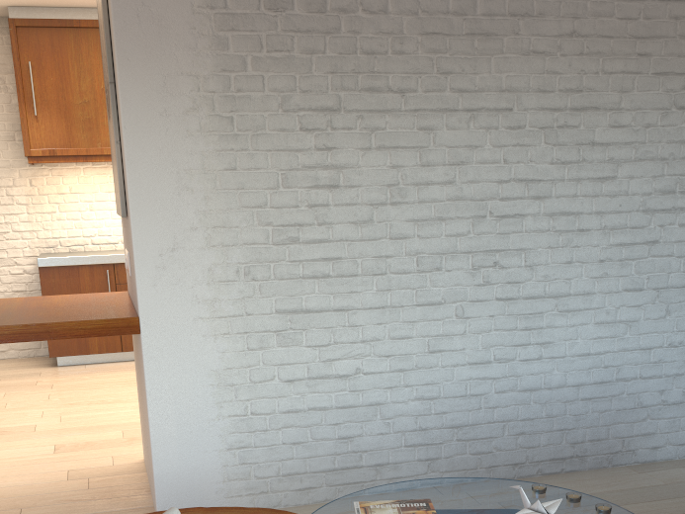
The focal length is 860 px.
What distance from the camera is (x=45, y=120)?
7.26 meters

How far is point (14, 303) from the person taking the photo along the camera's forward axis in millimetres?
4126

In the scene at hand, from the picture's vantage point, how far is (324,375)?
12.5ft

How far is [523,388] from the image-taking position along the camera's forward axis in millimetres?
4097

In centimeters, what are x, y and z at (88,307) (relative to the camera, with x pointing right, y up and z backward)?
(-114, -23, -390)

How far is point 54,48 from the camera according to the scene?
7.26 m

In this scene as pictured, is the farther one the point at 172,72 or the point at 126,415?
the point at 126,415

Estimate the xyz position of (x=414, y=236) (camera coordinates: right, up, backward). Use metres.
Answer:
(0.32, 0.08, -3.89)

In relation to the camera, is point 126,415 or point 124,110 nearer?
point 124,110

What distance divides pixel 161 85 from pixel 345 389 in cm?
146

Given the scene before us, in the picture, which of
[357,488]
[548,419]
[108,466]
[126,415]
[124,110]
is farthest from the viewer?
[126,415]

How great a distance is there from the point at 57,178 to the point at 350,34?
4.69 metres

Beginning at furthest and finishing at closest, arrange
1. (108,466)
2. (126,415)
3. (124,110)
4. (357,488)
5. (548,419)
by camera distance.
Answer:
(126,415)
(108,466)
(548,419)
(357,488)
(124,110)

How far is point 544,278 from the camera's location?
4.08 m

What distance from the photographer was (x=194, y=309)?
11.9 ft

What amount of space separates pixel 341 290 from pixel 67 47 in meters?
4.46

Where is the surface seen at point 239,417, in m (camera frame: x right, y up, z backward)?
(-0.45, -0.70, -3.72)

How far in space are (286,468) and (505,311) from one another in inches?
49.0

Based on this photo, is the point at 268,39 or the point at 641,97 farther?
the point at 641,97

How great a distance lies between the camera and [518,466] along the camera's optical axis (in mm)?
4123

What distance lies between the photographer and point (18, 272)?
766cm

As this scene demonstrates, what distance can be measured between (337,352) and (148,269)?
2.92 feet

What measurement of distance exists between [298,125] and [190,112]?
1.44 feet
